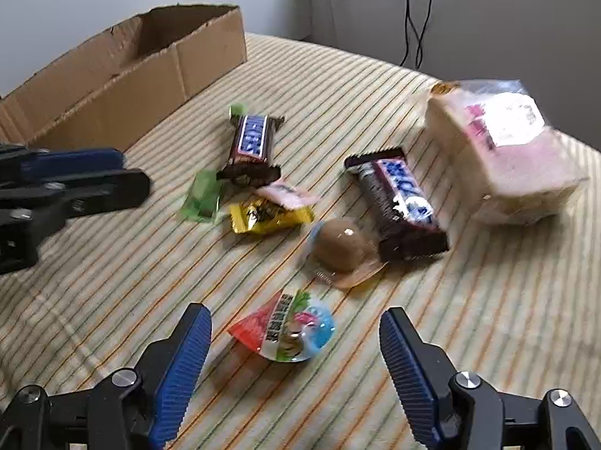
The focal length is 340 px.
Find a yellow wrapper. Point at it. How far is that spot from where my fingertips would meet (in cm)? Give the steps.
Where the fingertips would meet: pixel (294, 319), depth ≈ 12.9 cm
Yellow wrapper: pixel (260, 216), depth ≈ 18.9 cm
Forward = object depth - fingertip depth = 18.9 - 12.9 = 6.0 cm
Right of the fingertips ≈ -1.8 cm
Down from the fingertips ≈ -4.1 cm
Distance = √(forward² + right² + down²) = √(6.0² + (-1.8)² + (-4.1)²) = 7.5 cm
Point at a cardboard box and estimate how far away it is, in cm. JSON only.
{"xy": [107, 92], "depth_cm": 20.5}
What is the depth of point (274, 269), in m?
0.176
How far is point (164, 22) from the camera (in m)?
0.359
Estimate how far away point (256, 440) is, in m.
0.122
